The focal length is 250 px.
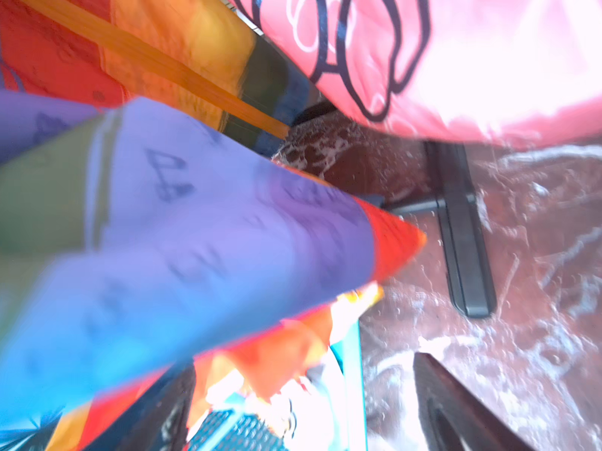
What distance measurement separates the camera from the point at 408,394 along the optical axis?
293 millimetres

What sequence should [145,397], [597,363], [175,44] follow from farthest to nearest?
[597,363] → [175,44] → [145,397]

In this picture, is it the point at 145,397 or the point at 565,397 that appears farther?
the point at 565,397

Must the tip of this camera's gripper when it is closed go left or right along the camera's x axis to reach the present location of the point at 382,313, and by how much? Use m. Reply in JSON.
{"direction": "right", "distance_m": 0.100}

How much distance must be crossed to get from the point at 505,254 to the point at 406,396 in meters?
0.184

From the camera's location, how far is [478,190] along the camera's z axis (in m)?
0.286

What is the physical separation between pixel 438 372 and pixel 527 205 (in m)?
0.275

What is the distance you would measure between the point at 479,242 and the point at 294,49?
0.239m

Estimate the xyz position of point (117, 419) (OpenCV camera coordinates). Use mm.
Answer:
(-48, 48, 68)

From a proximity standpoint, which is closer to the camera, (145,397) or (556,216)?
(145,397)

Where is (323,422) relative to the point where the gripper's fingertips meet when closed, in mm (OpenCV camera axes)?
(24, 165, 202)

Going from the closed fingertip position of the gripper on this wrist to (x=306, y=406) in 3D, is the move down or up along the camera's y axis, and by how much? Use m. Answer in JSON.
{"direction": "down", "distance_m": 0.149}

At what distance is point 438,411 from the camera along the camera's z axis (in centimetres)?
8.0

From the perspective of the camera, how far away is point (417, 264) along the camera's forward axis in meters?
0.306

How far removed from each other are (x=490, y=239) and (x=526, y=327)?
8.6 cm

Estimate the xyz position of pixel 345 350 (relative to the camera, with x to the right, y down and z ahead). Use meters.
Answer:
(0.040, 0.106, 0.231)

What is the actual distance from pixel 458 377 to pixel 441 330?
0.045m

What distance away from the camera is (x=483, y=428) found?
0.062m

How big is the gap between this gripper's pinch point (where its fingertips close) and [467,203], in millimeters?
244

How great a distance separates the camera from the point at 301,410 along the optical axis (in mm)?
300

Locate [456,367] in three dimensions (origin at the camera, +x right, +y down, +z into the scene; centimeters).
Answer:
(16.9, 14.4, 27.5)

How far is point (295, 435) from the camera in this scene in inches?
11.63

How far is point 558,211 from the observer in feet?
0.827

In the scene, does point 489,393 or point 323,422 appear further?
point 323,422

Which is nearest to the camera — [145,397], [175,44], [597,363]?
[145,397]

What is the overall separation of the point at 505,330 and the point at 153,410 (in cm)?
31.9

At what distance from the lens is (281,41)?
14.8 cm
